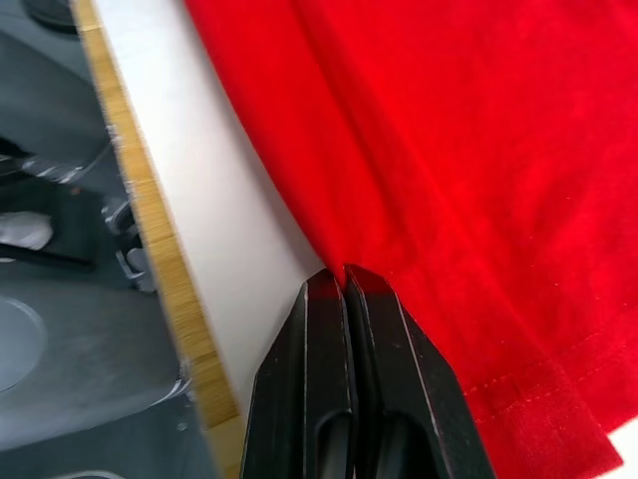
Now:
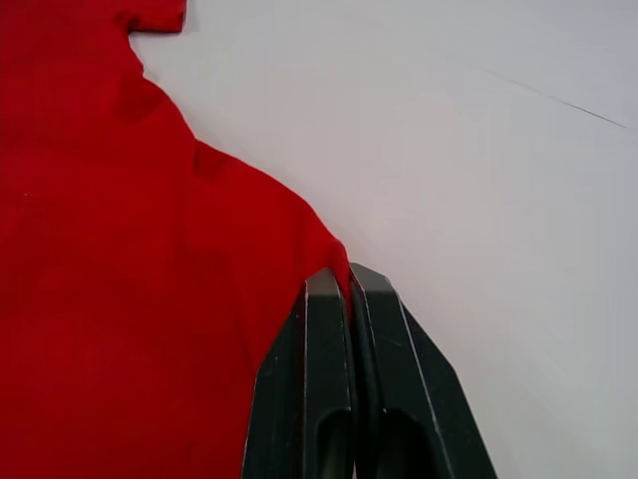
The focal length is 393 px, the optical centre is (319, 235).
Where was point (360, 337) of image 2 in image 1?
on the gripper
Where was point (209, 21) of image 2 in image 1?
out of view
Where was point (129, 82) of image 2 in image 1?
out of view
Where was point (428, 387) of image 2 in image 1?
on the gripper
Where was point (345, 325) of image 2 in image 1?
on the gripper
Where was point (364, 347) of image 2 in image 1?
on the gripper
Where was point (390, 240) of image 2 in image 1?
out of view
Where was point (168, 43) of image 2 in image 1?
out of view
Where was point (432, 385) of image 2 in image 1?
on the gripper
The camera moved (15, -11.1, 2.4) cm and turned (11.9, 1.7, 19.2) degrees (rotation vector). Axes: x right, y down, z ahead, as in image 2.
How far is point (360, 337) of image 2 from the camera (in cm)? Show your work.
Same point in image 1: it moves with the camera, so can't triangulate
Estimated depth ≈ 6.8 cm
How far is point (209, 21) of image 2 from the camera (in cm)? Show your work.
Same point in image 1: out of view, so can't triangulate
Estimated depth ≈ 27.3 cm
